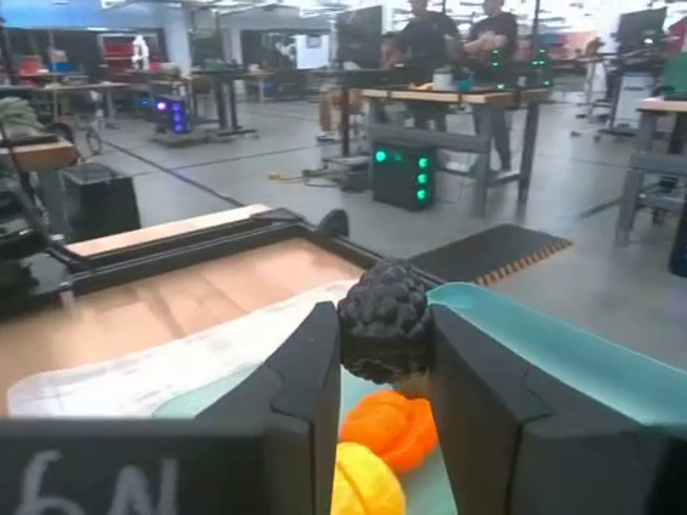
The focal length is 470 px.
The real-world distance between the point at [647, 40] and the point at [630, 198] is approximately 2.78 m.
The distance of the point at [295, 155] from the point at [67, 356] is about 4.59 m.
In the real scene, the point at [518, 219] and the point at [211, 132] are separated by 3.68 m, point to point.
Checking the point at [211, 132] against the point at [630, 198], the one with less depth is the point at [630, 198].
The point at [647, 40] appears at a camera distance of 4.62 m.
Comparing the point at [348, 412] and the point at [295, 155], the more distant object is the point at [295, 155].
The range from the camera to the point at [518, 219] is 3.30 m.
